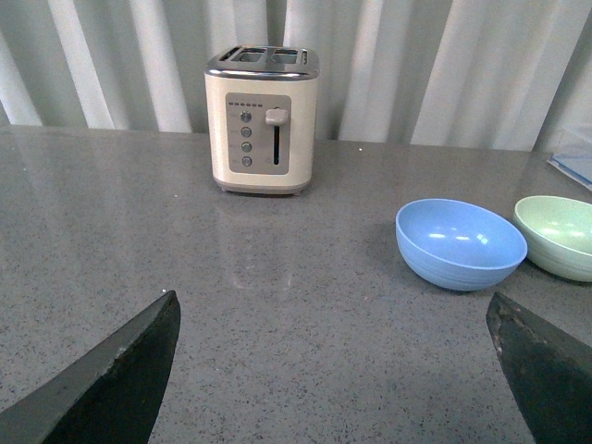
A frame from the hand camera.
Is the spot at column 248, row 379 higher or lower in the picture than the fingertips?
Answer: lower
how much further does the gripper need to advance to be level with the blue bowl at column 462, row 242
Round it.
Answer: 30 cm
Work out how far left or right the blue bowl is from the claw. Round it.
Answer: 19 cm right
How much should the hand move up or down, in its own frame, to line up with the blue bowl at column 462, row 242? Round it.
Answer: 17 cm down
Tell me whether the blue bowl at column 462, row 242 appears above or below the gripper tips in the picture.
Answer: above
